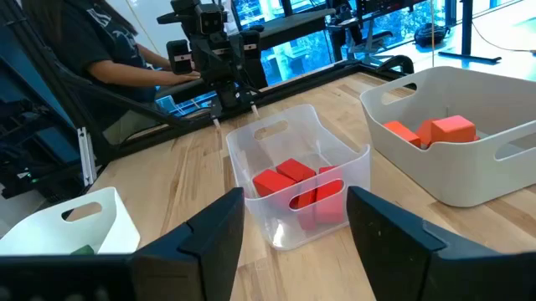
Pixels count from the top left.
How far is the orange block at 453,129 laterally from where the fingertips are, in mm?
right by 178 mm
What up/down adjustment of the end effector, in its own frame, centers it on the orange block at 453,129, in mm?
down by 22 mm
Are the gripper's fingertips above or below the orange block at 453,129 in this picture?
below
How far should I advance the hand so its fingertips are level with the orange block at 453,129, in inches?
7.0 in
